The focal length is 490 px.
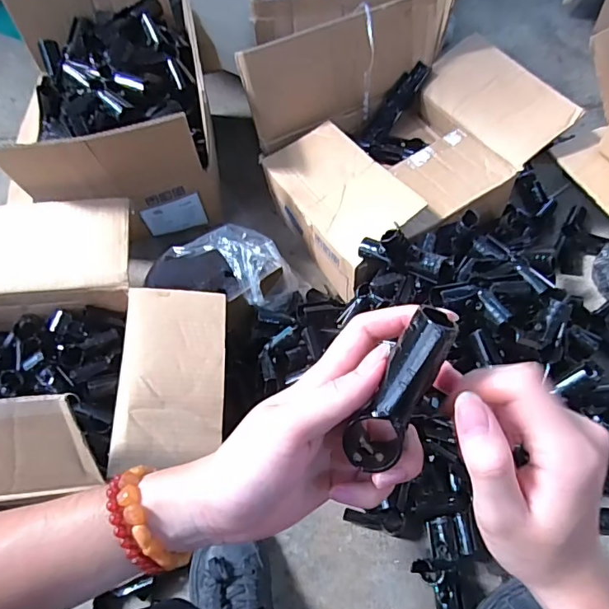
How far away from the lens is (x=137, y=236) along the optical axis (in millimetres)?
919

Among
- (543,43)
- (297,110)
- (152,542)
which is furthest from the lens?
(543,43)

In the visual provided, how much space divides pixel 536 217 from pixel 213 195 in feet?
1.88

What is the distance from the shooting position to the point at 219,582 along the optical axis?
0.56m

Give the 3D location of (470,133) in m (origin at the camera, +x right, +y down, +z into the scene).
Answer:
(0.279, -0.282, 0.826)

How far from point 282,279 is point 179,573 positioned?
0.44 meters

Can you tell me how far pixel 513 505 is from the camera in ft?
0.69

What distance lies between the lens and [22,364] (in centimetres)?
70.4

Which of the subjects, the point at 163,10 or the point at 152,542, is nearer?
the point at 152,542

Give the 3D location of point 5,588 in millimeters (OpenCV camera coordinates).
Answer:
(-141, 135, 226)

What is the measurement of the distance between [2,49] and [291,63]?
2.914ft

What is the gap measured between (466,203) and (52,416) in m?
0.62

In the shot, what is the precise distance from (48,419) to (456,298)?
47.9cm

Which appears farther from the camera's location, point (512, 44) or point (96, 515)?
point (512, 44)

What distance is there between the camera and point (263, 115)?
2.685 feet

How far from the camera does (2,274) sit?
2.322 feet

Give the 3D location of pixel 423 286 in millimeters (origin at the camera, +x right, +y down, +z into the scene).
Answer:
(160, -23, 652)

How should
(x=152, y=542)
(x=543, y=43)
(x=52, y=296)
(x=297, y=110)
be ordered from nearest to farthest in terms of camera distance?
(x=152, y=542) → (x=52, y=296) → (x=297, y=110) → (x=543, y=43)

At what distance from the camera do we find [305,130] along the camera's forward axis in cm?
86.1

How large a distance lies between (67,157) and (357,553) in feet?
2.17

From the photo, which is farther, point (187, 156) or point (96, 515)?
point (187, 156)

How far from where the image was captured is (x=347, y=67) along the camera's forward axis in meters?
0.83

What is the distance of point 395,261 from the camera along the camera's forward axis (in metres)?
0.65
